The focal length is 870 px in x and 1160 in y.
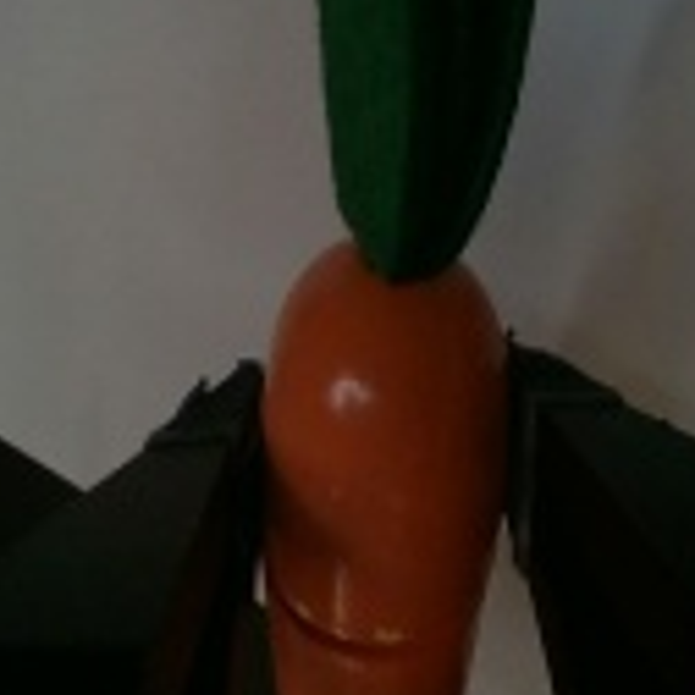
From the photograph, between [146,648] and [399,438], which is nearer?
[146,648]

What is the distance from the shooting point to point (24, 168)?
0.792ft

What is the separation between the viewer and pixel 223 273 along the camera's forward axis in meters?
0.226

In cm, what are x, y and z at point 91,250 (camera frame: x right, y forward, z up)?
(-7.2, 24.1, 2.0)

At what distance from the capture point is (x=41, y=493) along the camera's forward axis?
0.278m

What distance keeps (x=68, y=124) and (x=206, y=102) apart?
0.044m

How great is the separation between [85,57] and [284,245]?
65 mm

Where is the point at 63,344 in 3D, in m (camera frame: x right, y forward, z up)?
(-0.084, 0.256, 0.001)

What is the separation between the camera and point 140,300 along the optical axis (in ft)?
0.787

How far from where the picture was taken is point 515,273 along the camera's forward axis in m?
0.196

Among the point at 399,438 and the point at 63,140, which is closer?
the point at 399,438

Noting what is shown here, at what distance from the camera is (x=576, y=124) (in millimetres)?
181

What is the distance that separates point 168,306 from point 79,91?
4.9 cm

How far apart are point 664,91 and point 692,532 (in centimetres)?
10.5

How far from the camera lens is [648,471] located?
0.099 m

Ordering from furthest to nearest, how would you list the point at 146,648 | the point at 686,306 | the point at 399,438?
the point at 686,306 > the point at 399,438 > the point at 146,648

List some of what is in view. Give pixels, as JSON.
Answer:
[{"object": "carrot", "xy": [388, 554]}]

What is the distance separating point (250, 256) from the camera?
0.727ft
